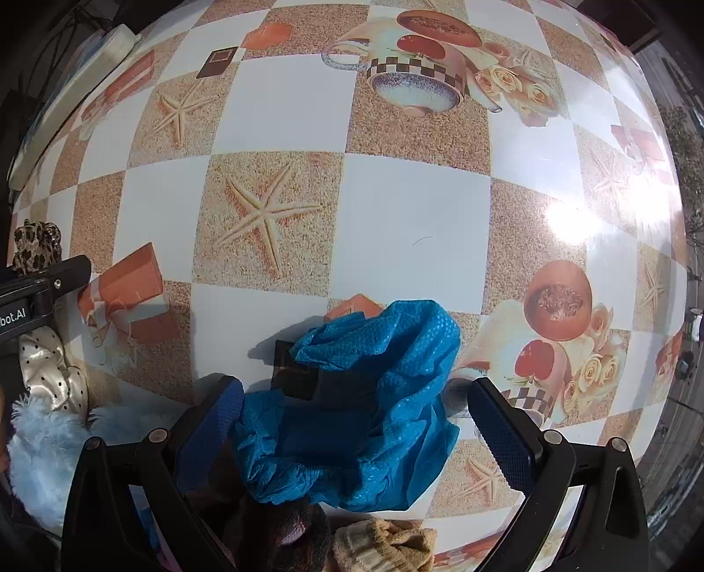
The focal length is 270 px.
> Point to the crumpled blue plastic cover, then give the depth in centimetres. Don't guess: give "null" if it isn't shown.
(362, 413), 10.3 centimeters
